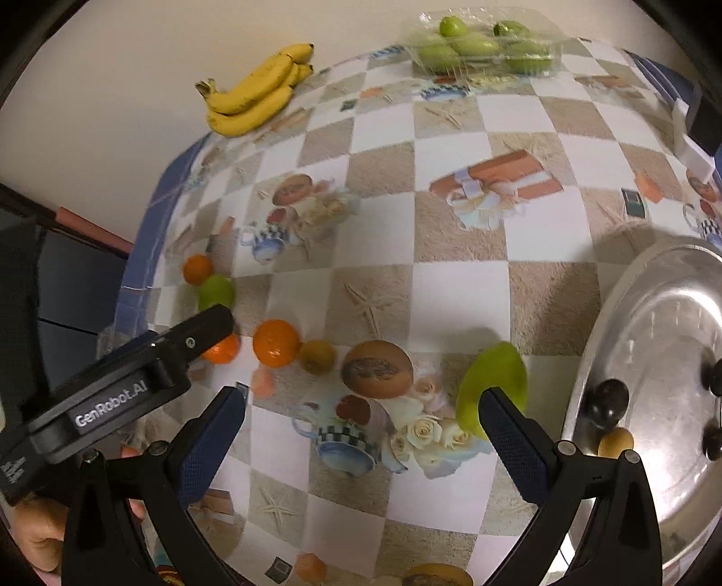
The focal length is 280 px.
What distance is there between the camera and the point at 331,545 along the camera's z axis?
0.163 m

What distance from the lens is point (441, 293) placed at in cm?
17.9

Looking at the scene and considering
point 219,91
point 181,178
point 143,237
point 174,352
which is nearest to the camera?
point 174,352

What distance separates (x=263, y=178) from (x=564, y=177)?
31.6 centimetres

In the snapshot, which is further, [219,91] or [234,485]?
[219,91]

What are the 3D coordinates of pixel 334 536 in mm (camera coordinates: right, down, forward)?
(-20, 179, 165)

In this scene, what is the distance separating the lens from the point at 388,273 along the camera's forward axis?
0.199m

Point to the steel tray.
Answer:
[650, 316]

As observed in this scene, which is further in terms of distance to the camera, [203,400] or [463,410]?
[203,400]

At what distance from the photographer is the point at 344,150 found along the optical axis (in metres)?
0.249

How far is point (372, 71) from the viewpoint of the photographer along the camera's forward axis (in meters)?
0.275

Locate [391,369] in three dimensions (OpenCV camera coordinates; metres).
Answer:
(0.021, 0.040, 0.182)

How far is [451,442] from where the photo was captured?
153mm

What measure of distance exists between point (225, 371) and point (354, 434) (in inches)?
5.95

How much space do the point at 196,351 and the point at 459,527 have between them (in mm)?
190

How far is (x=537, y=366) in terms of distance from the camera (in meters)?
0.141

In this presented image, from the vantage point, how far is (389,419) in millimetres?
173

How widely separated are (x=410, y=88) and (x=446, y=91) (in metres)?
0.045
